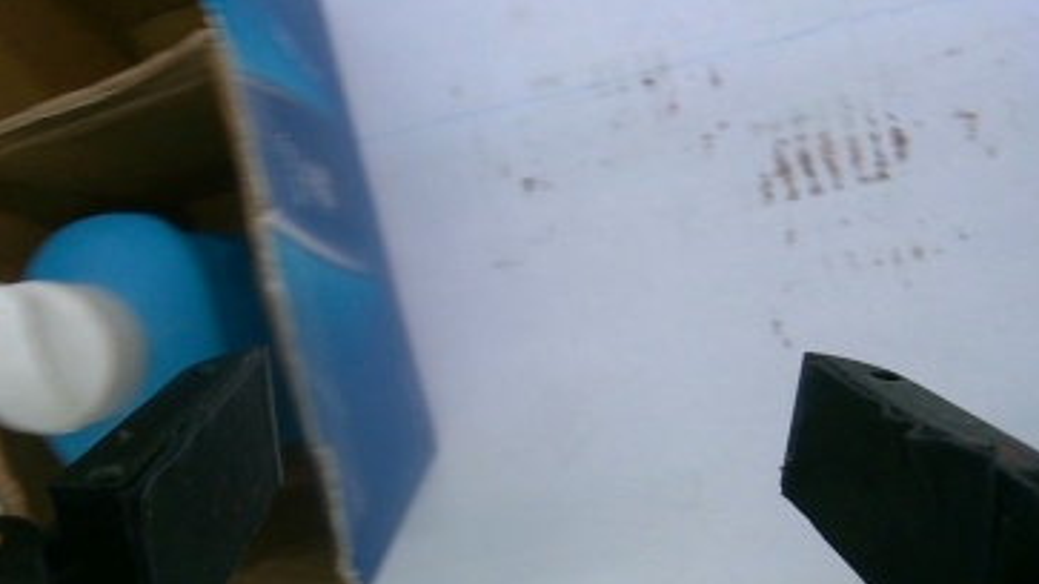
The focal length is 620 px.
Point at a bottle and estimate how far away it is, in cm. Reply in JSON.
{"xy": [130, 302], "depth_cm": 15.0}
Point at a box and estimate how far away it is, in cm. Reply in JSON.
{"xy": [58, 107], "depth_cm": 15.6}
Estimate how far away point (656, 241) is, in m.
0.311
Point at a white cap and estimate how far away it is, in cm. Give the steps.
Location: (47, 342)
Endpoints: (42, 280), (53, 435)
Size in the image = √((53 - 42)² + (435 - 280)²) = 155 px
Actual size ≈ 3.5 cm
Depth = focal length · actual size / size in the image = 620 · 3.5 / 155 = 14.0 cm
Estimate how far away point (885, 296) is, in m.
0.309
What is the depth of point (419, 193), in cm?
31.5
